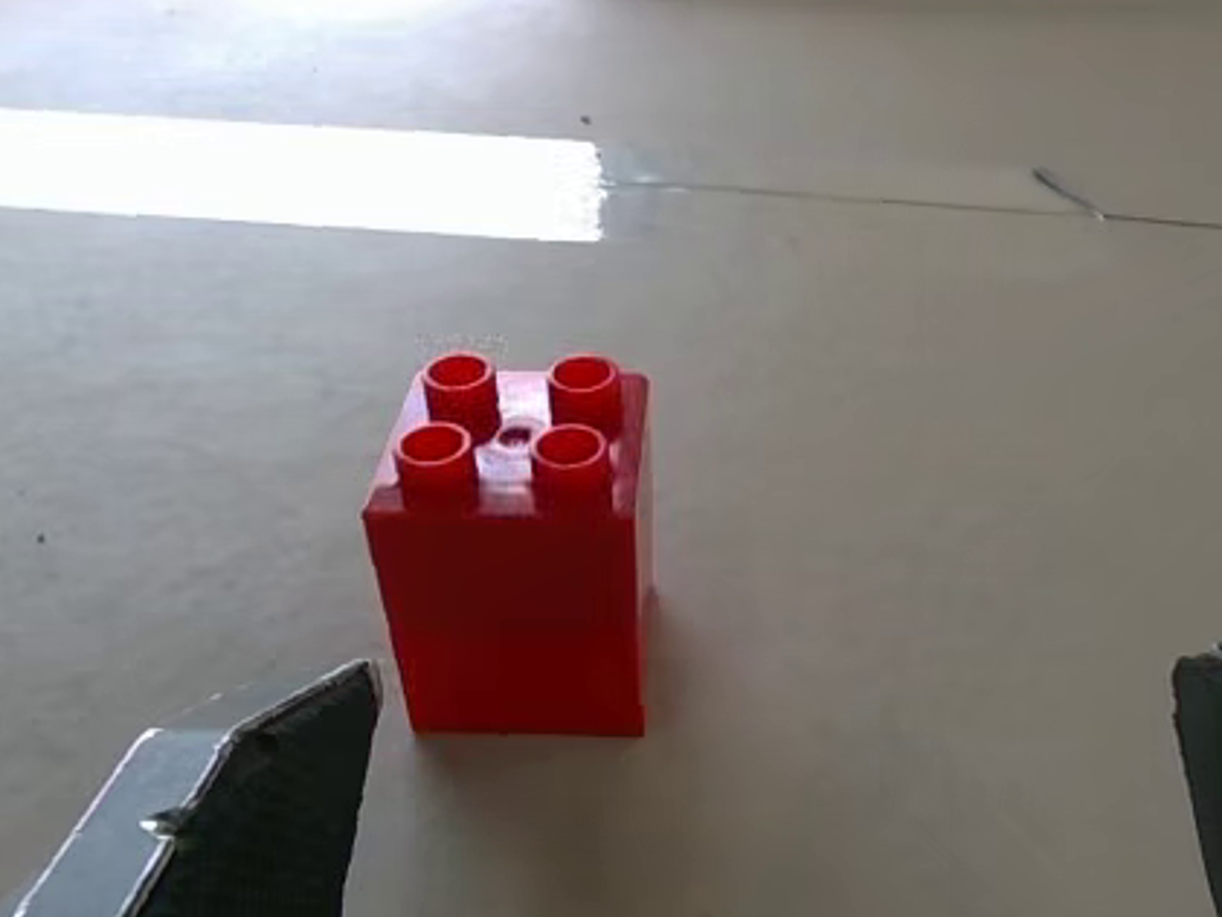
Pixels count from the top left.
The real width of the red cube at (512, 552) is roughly 33 millimeters.
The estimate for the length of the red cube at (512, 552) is 47 millimeters.
